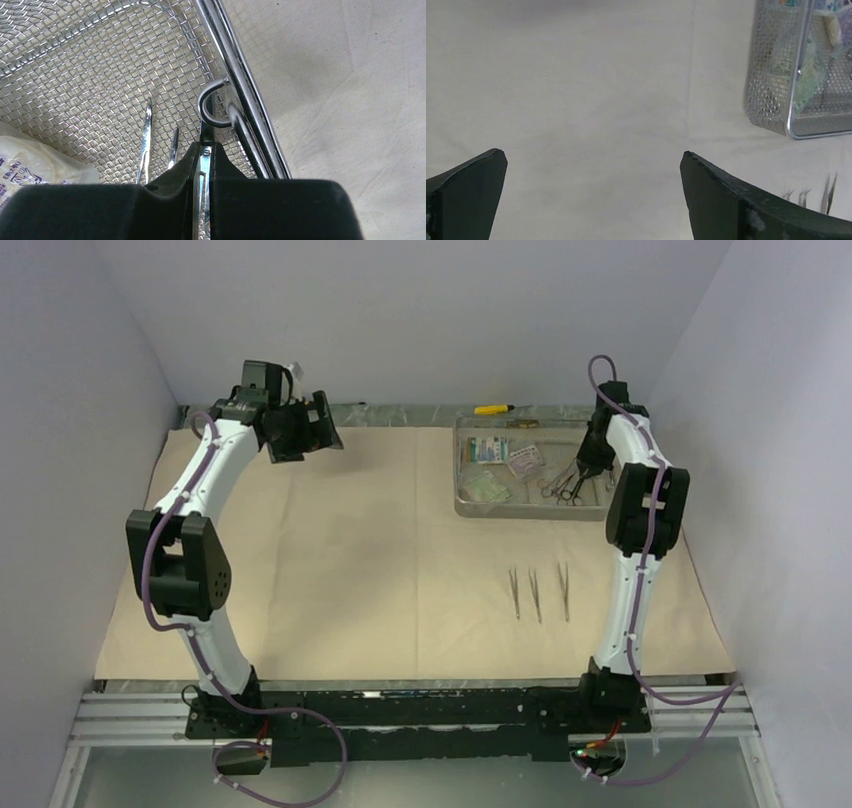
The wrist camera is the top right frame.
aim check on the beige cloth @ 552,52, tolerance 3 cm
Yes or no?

No

